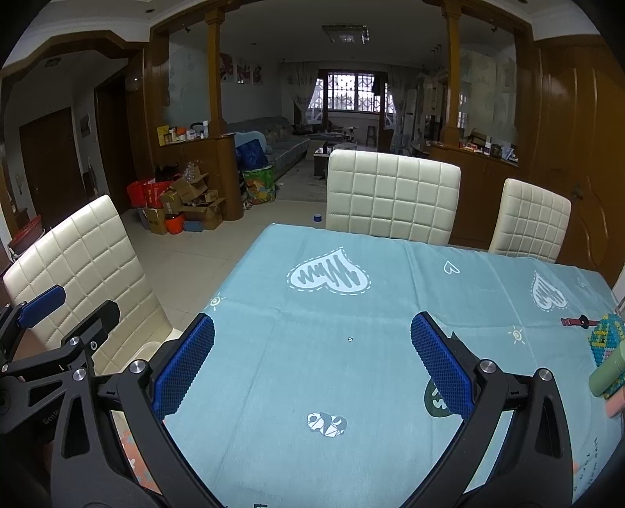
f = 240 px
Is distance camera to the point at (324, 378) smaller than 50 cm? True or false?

True.

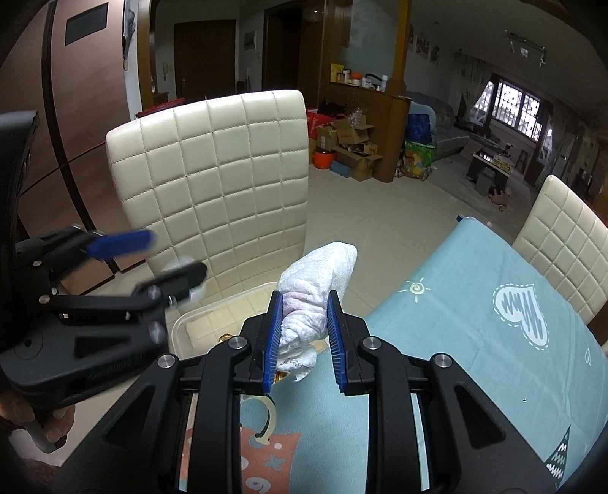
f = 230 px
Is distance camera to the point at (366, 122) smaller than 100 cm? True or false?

False.

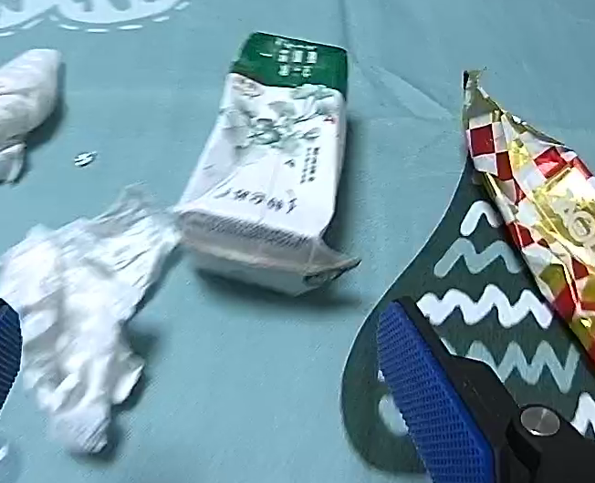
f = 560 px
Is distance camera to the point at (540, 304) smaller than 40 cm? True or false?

True.

